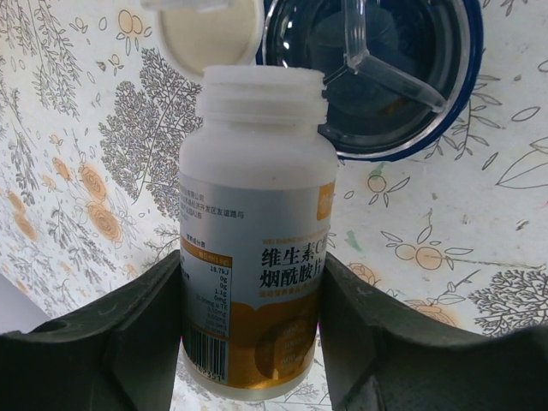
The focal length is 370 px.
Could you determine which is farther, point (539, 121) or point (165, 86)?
point (165, 86)

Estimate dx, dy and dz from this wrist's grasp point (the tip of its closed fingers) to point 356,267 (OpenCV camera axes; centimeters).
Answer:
(5.2, 1.2, 4.3)

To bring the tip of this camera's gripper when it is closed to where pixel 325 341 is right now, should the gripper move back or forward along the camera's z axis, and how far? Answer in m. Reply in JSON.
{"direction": "back", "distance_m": 0.025}

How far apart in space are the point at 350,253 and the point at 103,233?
231mm

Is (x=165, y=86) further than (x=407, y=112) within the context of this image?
Yes

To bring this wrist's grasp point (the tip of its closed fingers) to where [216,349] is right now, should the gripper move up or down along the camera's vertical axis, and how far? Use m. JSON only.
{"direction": "down", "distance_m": 0.025}

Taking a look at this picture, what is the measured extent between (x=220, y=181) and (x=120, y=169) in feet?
0.599

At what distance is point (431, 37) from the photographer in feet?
0.369

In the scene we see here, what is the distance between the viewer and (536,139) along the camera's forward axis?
123mm

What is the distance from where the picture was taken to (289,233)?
0.336 feet

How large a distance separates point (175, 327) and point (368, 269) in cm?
10.7

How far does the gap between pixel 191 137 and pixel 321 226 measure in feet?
0.151

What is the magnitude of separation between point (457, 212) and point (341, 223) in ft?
0.170

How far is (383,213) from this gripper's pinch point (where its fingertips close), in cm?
6.3

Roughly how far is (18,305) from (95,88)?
61.9cm

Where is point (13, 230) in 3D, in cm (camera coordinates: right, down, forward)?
(-32.8, 3.2, 44.4)

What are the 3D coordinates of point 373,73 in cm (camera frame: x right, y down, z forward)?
(3.4, -4.5, 12.7)

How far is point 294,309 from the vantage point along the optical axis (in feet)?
0.367

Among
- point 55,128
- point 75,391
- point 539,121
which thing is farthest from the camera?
point 55,128

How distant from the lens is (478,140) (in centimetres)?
13.2

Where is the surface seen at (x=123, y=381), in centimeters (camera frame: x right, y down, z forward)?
(-3.1, 3.6, 7.2)

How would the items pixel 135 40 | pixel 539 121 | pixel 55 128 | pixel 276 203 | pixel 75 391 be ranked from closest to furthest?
pixel 75 391 < pixel 276 203 < pixel 539 121 < pixel 135 40 < pixel 55 128

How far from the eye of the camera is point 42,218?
0.375m

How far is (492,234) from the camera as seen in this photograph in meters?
0.147

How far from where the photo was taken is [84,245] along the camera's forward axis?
13.93 inches

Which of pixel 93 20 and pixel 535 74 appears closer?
pixel 535 74

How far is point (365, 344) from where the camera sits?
0.080 metres
